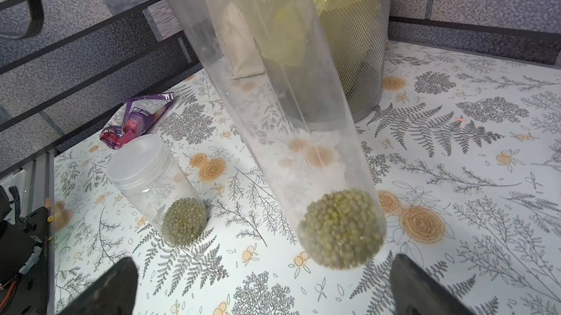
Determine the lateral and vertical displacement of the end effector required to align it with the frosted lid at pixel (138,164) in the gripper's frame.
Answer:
left 0.129 m / down 0.066 m
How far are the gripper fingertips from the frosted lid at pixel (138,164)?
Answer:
approx. 0.214 m
